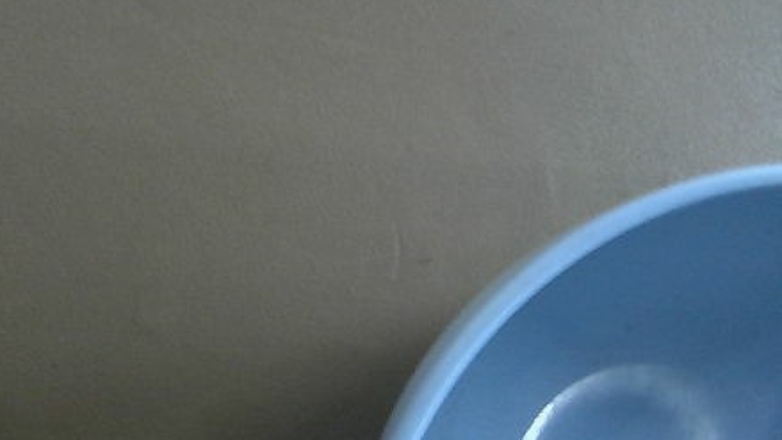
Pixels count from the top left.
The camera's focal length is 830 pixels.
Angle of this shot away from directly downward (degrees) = 10 degrees
